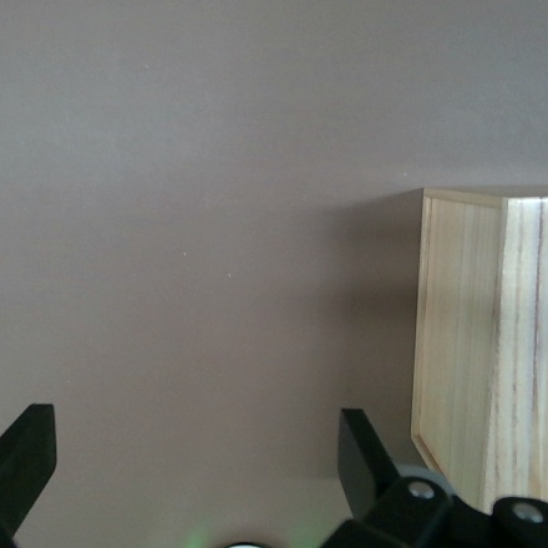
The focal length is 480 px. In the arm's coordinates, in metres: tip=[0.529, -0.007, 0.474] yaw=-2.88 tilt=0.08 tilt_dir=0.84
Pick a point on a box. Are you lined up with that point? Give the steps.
Box: at (517, 349)
Where the gripper would land: (244, 253)
Gap right in the picture ≈ 0.247 m
Gap up in the picture ≈ -0.061 m
Picture right, in the arm's axes = (cos(yaw), sin(yaw)) = (cos(-2.88), sin(-2.88)) = (-0.966, -0.259)
Picture up, in the arm's axes = (-sin(yaw), cos(yaw)) = (0.259, -0.966)
Move = gap right · picture right + gap up · picture up = 0.247 · (-0.966, -0.259) + (-0.061) · (0.259, -0.966) = (-0.254, -0.005) m
New position = tip + move = (0.529, -0.007) + (-0.254, -0.005) = (0.275, -0.012) m
Length of the move = √((-0.254)² + (-0.005)²) = 0.254 m
Lined up (within 0.02 m)? 0.254 ≥ 0.02, so no
